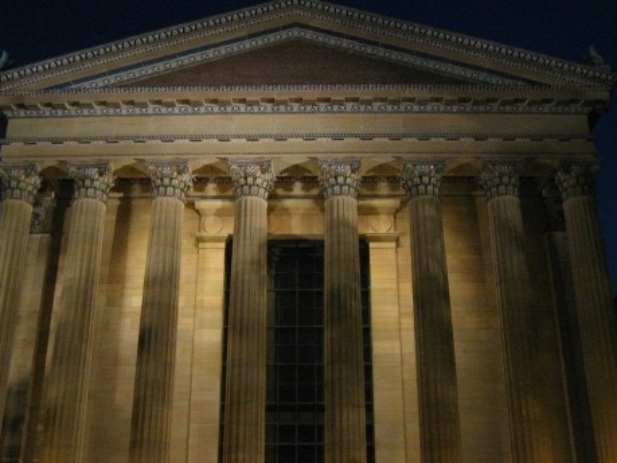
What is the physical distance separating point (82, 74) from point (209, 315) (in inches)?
456

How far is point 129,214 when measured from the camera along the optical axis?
3971cm

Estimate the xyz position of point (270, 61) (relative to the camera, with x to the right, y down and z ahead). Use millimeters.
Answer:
(-1618, -7280, 38347)

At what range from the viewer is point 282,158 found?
3640 cm

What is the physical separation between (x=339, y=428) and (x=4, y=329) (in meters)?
13.4

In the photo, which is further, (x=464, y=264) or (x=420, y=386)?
(x=464, y=264)

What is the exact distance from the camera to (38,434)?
34.2m

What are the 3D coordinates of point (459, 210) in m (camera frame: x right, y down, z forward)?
(6.71, -0.92, 40.11)

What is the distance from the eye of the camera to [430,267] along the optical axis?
114 ft

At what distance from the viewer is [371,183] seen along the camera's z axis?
4058 cm

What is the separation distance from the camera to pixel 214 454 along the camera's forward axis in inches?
1414

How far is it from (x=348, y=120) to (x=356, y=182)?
2685 mm

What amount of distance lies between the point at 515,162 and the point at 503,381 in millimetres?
8861

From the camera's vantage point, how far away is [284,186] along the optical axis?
40.3 metres

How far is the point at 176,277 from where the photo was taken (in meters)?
34.8

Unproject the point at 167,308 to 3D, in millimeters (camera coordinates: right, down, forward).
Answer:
(-5418, 2966, 33952)

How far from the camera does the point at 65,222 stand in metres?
38.8

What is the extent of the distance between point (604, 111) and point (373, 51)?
9924mm

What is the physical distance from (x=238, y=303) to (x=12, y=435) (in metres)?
10.4

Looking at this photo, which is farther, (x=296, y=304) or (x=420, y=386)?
(x=296, y=304)
